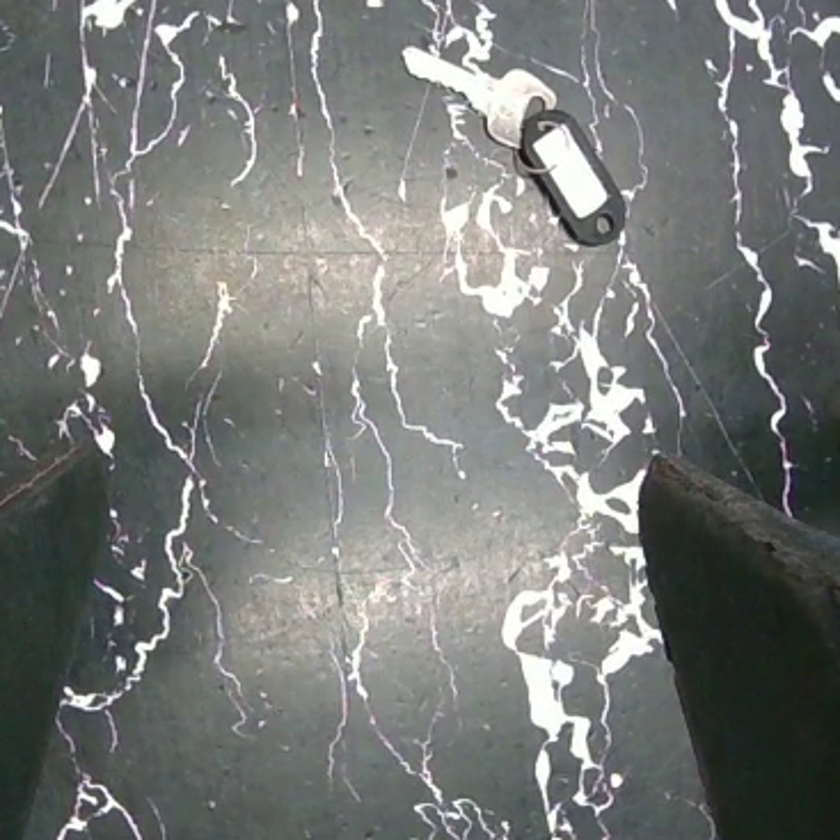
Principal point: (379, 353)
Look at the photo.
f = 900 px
Assuming the axes x right, y down, z forward, what is the location of the key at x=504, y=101 in metres relative to the camera?
=> (0.041, -0.082, 0.293)
Give me the signed offset of the dark fob from the camera along each of the axes x right, y down, z forward, in metres.
=> (0.058, -0.066, 0.292)
